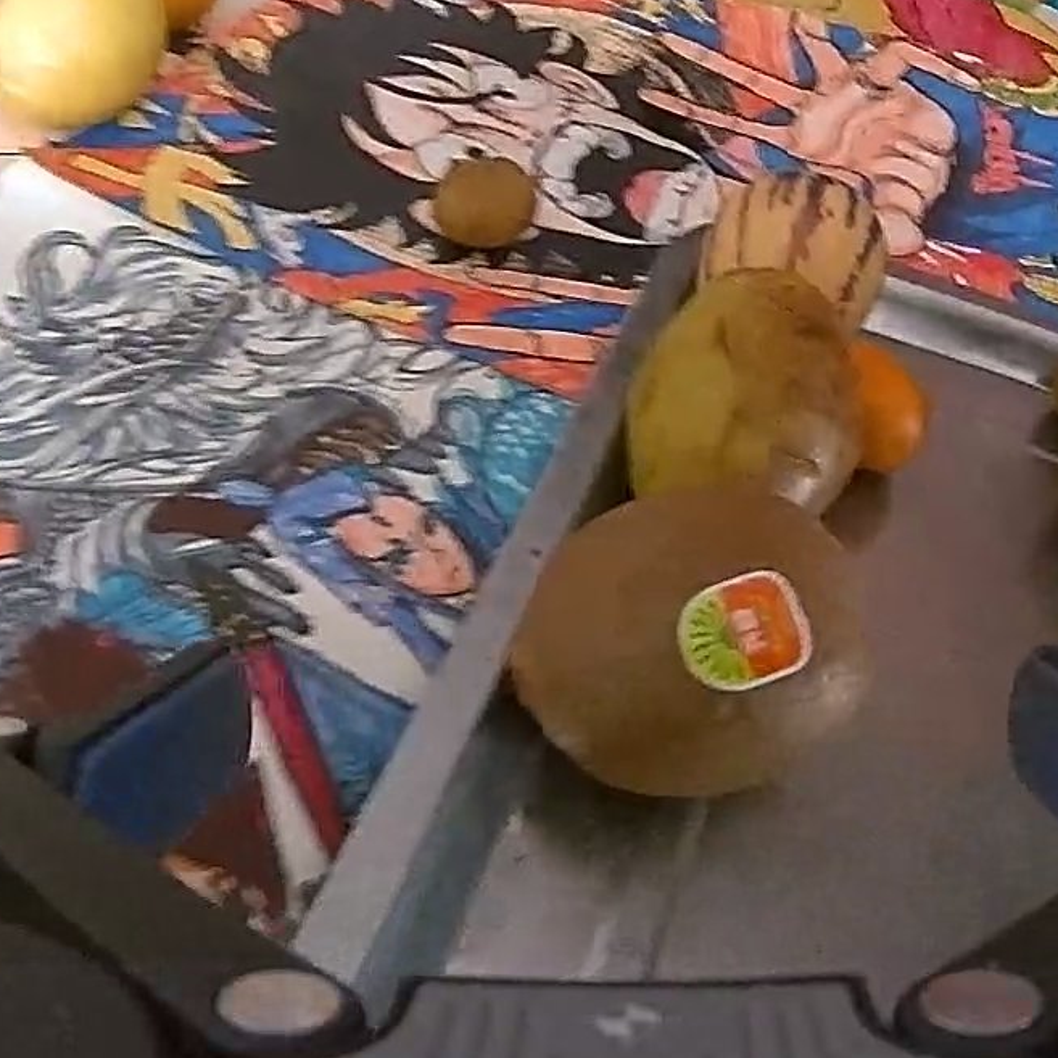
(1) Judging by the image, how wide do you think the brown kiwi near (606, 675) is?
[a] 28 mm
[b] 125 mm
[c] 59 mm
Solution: c
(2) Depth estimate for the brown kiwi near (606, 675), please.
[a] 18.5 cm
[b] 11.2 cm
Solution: a
